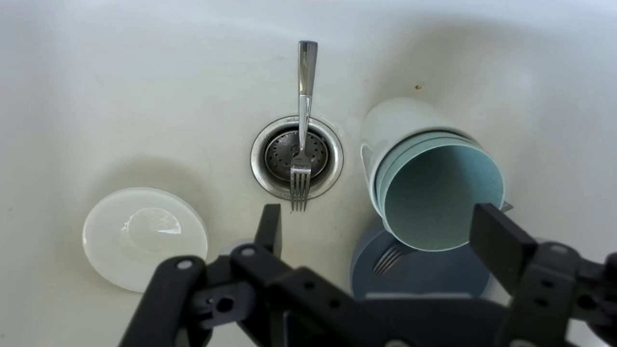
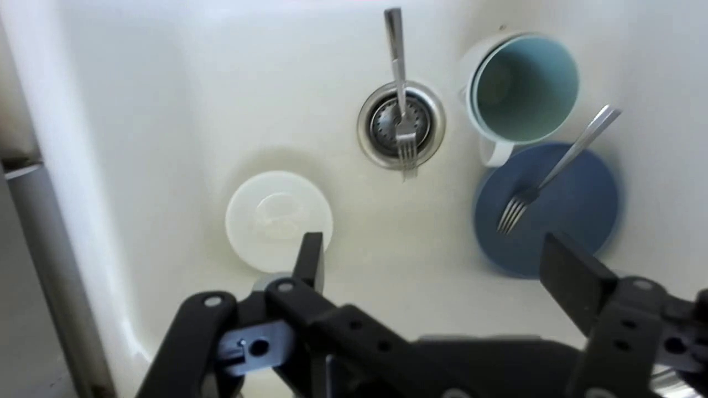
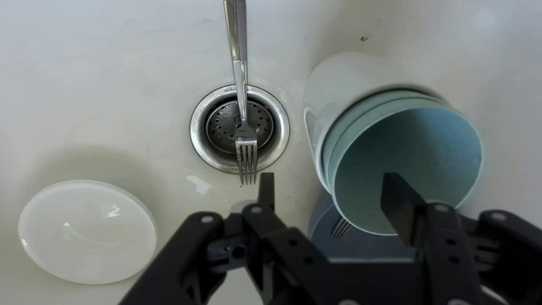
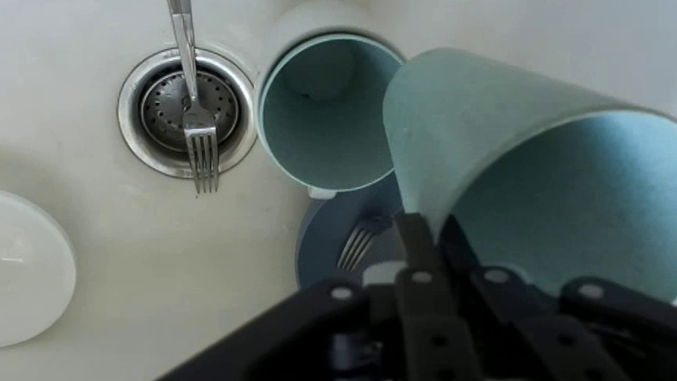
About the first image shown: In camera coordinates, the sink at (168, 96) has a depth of 37.9 centimetres.
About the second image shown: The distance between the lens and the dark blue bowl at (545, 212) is 54.9 centimetres.
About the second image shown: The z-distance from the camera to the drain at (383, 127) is 52.9 centimetres.
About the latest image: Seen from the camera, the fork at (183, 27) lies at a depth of 42.2 centimetres.
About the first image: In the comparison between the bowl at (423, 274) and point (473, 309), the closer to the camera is point (473, 309).
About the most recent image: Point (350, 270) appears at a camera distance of 55.0 centimetres.
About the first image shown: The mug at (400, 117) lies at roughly 31.7 centimetres from the camera.
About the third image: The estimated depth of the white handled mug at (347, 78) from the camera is 24.1 centimetres.
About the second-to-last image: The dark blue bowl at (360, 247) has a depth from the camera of 44.7 centimetres.
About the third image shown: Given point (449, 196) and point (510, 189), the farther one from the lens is point (510, 189).
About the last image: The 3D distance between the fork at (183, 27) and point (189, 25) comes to 0.4 centimetres.
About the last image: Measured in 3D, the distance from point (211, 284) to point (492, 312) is 44.4 centimetres.
